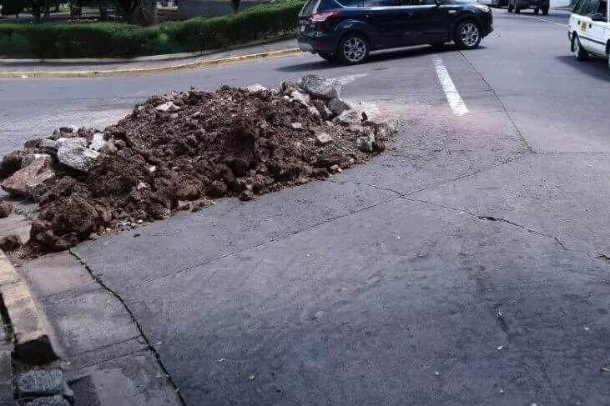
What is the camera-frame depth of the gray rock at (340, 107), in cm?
978.1
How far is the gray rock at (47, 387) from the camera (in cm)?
413.7
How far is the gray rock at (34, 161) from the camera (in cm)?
863.3
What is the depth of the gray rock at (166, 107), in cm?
952.3
